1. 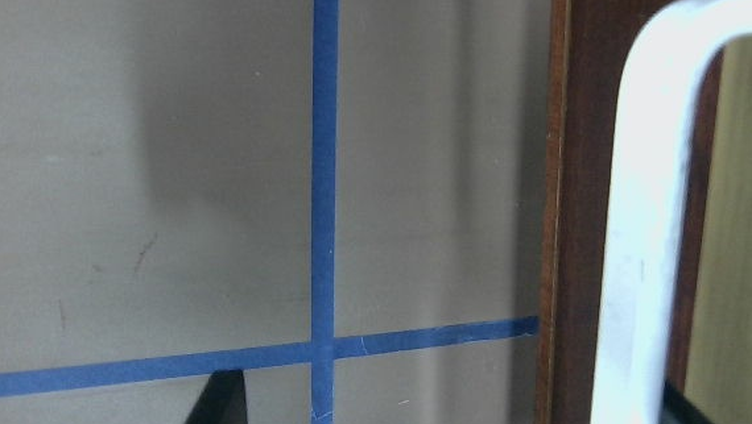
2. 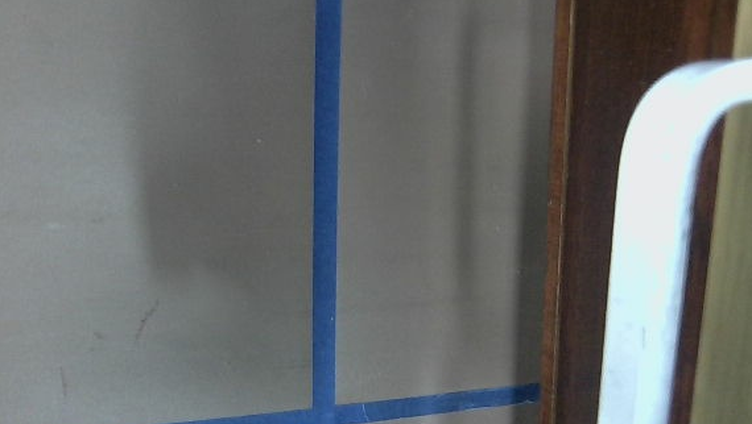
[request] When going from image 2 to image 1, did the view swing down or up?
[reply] down
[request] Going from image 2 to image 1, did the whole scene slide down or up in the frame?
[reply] up
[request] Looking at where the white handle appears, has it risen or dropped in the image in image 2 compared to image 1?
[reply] dropped
